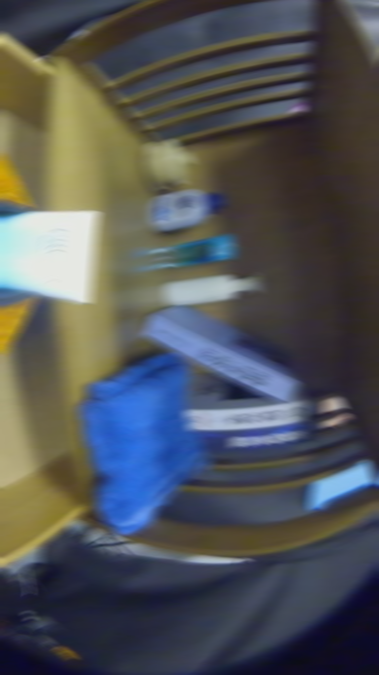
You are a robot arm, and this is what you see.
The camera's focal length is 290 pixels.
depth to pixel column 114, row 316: 13.0 inches
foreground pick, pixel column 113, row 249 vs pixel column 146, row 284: pixel column 113, row 249
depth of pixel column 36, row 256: 3.9 inches
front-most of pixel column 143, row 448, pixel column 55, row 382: pixel column 143, row 448
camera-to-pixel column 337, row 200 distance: 15.5 inches
